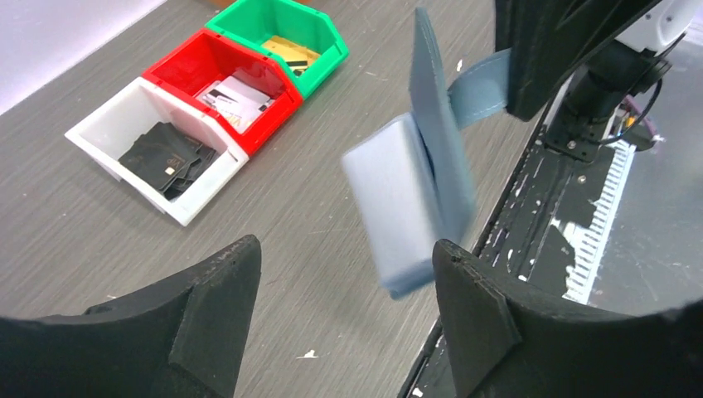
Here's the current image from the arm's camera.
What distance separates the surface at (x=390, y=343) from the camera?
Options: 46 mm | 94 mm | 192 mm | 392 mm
392 mm

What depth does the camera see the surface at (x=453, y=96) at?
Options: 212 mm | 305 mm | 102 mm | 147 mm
147 mm

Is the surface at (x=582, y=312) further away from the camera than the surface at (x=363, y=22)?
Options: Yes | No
No

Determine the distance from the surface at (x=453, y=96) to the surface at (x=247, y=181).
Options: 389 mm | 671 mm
389 mm

